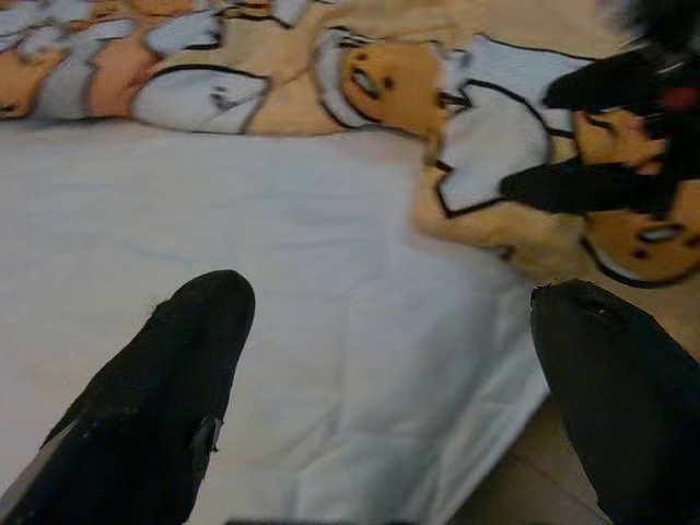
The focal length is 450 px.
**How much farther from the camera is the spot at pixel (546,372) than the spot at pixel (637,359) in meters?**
approx. 0.028 meters

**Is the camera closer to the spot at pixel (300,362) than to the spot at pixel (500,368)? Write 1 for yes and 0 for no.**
1

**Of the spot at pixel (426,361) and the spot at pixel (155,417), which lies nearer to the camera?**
the spot at pixel (155,417)

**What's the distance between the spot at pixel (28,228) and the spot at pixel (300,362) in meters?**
approx. 0.265 meters

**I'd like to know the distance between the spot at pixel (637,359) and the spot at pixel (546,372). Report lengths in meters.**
approx. 0.030 meters

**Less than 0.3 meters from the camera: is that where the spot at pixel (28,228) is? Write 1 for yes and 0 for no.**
0

